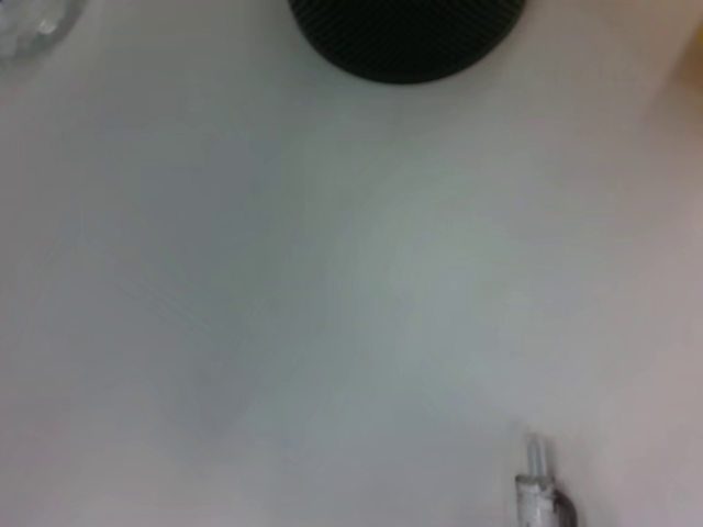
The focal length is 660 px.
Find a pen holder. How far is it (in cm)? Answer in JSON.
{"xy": [408, 40], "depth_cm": 20.2}
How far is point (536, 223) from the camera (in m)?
0.20
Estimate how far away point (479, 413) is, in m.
0.19
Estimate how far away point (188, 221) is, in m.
0.21
